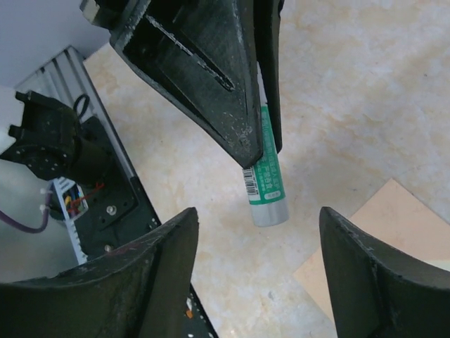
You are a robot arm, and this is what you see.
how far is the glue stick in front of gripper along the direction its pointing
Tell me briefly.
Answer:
Around 1.1 centimeters forward.
